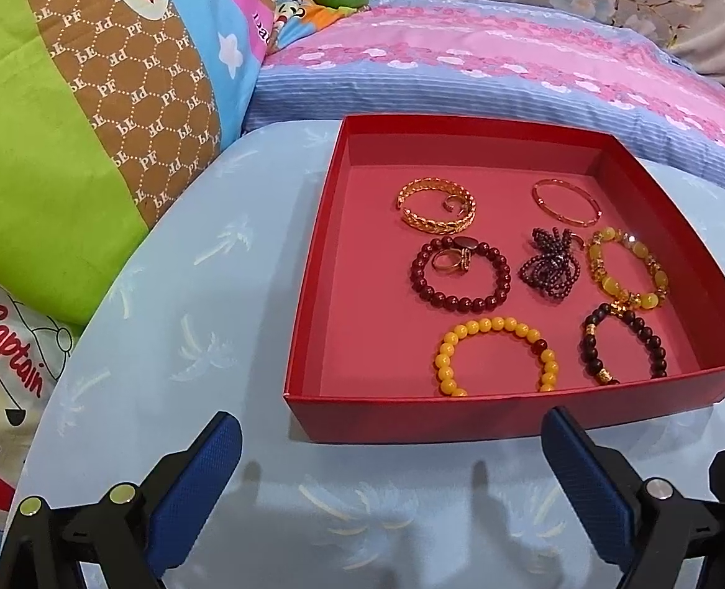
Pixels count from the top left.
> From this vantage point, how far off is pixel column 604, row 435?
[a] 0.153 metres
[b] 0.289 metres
a
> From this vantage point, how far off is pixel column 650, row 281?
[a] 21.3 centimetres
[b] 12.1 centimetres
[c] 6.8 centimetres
a
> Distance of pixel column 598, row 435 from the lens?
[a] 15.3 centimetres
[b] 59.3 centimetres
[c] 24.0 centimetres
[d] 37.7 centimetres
a
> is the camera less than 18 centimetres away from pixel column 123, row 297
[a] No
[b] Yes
a
